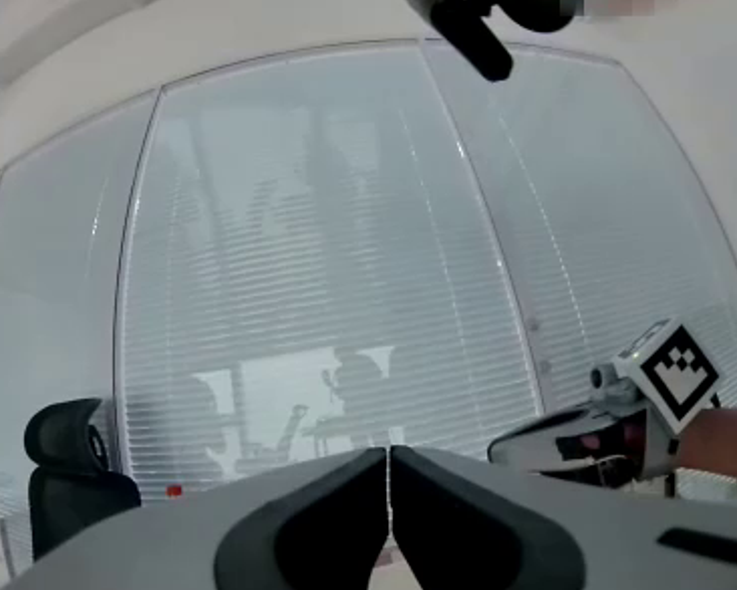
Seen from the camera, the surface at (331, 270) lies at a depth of 77.4 cm.
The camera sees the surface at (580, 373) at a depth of 67.1 cm.
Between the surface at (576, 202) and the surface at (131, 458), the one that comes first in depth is the surface at (131, 458).
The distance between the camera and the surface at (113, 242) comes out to 80.9 cm.
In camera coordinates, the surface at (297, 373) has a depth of 70.2 cm.
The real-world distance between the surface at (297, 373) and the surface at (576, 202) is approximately 96.9 cm.
